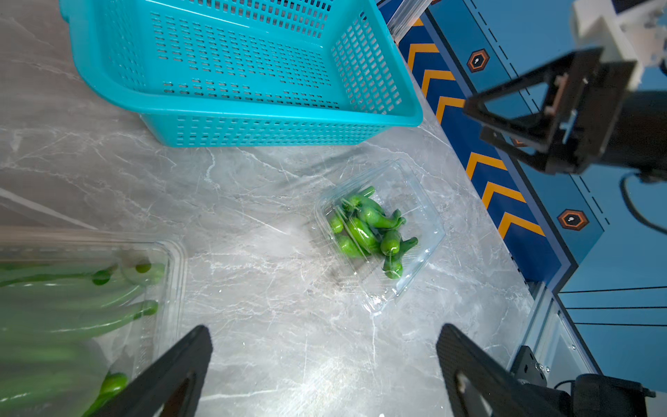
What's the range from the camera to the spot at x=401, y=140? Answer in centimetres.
Approx. 46.3 centimetres
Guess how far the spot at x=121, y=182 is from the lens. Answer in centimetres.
Approx. 21.6 centimetres
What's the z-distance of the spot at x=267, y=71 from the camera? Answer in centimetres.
Approx. 34.7 centimetres
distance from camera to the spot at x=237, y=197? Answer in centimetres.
Approx. 26.5 centimetres
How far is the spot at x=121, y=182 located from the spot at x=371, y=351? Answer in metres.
Approx. 0.315 metres
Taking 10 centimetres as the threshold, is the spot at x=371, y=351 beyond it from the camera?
Yes
